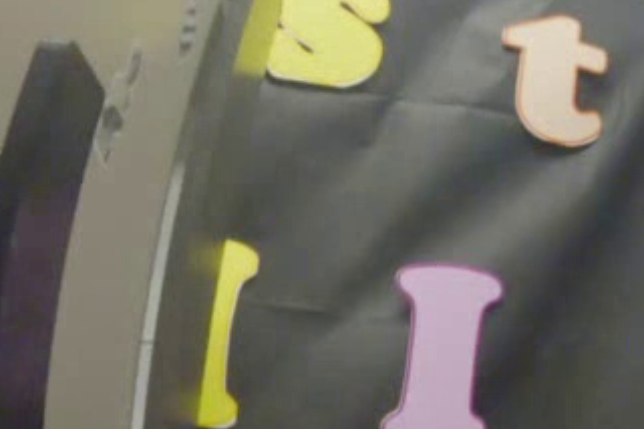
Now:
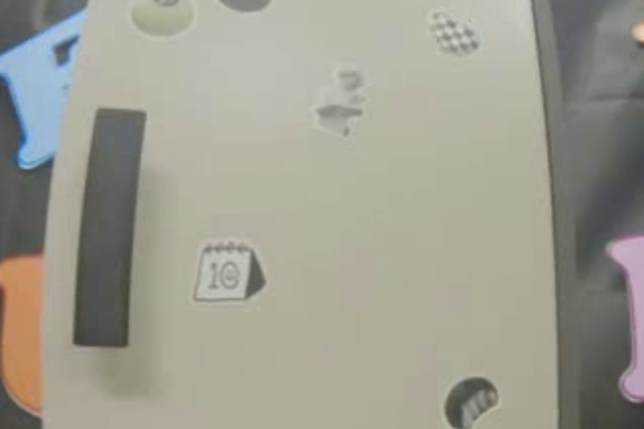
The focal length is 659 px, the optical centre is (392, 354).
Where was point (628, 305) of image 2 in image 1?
[409, 340]
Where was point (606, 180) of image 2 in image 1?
[422, 195]
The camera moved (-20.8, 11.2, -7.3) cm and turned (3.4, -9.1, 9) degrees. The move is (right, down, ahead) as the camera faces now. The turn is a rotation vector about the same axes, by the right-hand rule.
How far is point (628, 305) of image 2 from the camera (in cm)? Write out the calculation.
Match in image 1: (409, 340)
Lens distortion: too large to triangulate
Estimated depth ~ 103.2 cm
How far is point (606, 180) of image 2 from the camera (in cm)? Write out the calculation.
Match in image 1: (422, 195)
Lens distortion: too large to triangulate
Estimated depth ~ 104.8 cm
